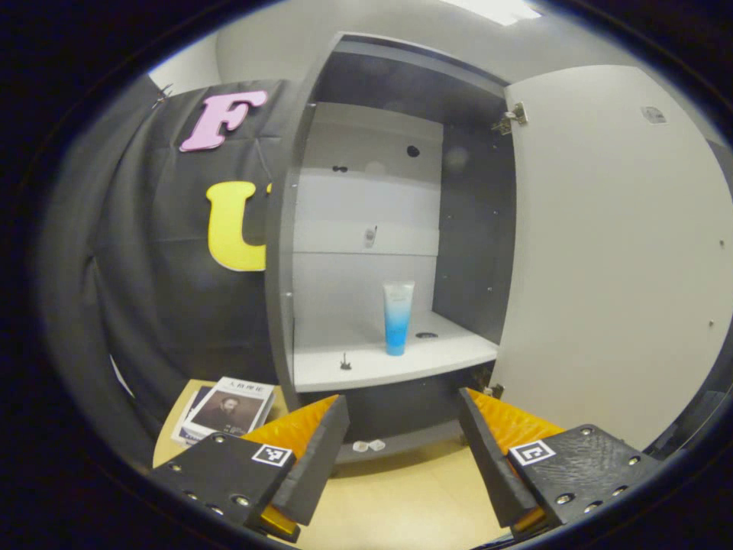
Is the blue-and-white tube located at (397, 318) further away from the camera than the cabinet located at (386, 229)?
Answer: no
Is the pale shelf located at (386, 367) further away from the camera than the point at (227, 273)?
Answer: no
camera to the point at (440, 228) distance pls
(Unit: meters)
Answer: 0.668
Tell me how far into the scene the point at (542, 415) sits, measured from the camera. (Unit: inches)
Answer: 10.9
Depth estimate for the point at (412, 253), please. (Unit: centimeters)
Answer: 67.1
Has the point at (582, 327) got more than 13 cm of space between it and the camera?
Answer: yes
